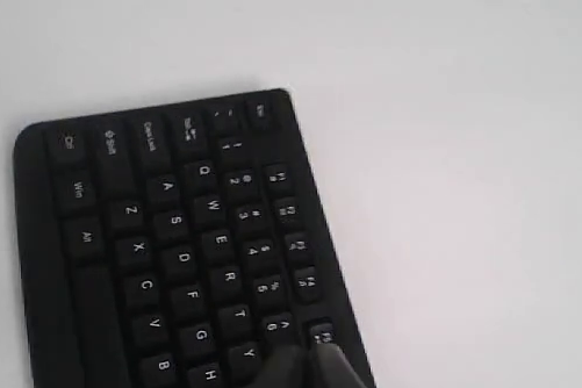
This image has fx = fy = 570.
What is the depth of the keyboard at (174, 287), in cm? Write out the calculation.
Actual size ~ 14.5 cm
Edges: (26, 331), (330, 242)
Size in pixels = sqrt((330 - 26)**2 + (331 - 242)**2) = 317 px
Depth = focal length * actual size / size in pixels = 570 * 14.5 / 317 = 26.1 cm
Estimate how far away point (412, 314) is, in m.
0.304
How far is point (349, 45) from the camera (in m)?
0.342
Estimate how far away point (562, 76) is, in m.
0.370
